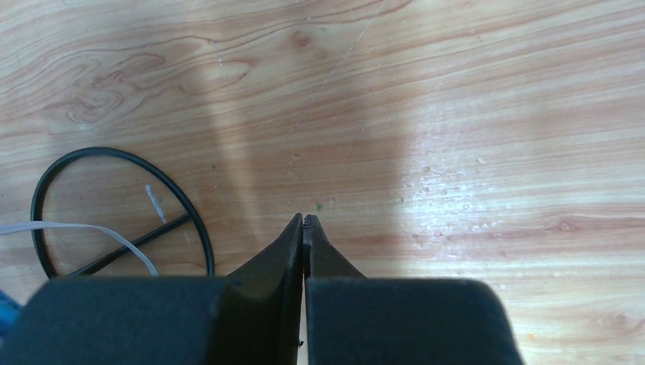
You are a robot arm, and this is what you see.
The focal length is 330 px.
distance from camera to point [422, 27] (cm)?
15.1 cm

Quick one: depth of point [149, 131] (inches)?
7.7 in

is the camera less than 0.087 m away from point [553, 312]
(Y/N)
N

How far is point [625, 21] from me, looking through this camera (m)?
0.134 m

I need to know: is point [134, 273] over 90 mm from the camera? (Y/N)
Y

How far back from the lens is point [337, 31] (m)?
0.159 m

